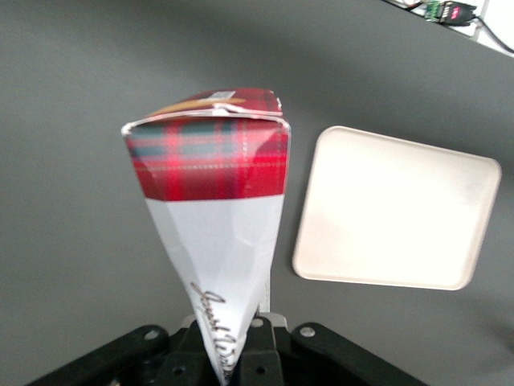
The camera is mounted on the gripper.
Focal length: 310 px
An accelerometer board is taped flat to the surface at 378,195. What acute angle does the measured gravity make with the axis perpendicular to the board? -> 1 deg
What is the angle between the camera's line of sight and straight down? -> 15 deg
